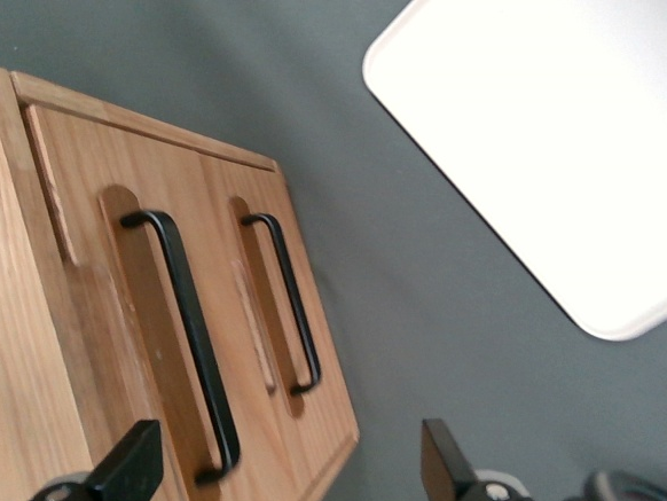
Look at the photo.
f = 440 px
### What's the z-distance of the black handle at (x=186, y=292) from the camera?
About 26.4 cm

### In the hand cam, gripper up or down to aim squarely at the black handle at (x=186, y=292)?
Up

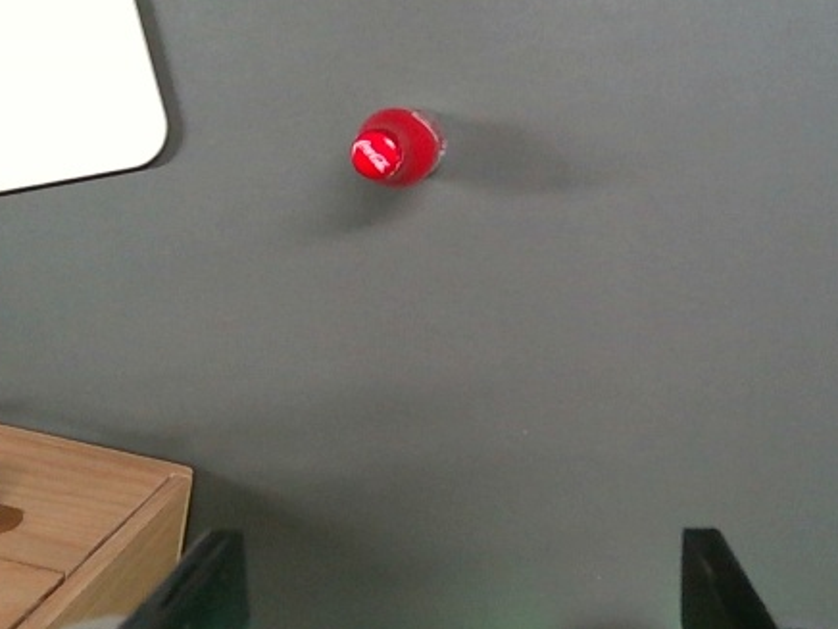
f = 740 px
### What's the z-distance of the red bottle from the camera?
About 41.7 cm

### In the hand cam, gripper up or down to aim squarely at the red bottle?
Up

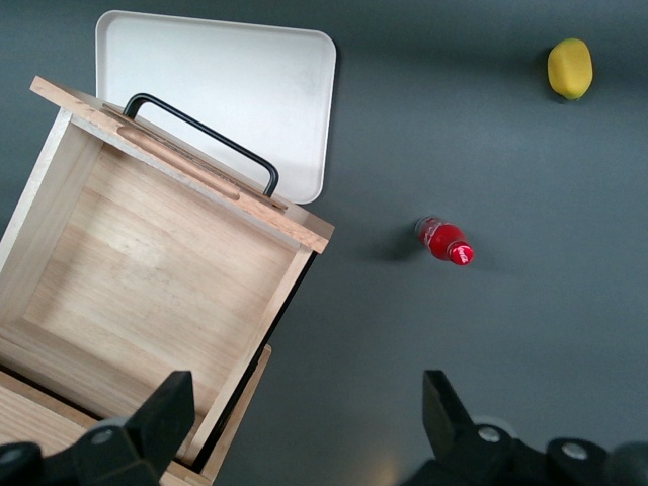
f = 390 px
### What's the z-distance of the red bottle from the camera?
About 50.7 cm

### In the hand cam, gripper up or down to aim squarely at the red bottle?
Up

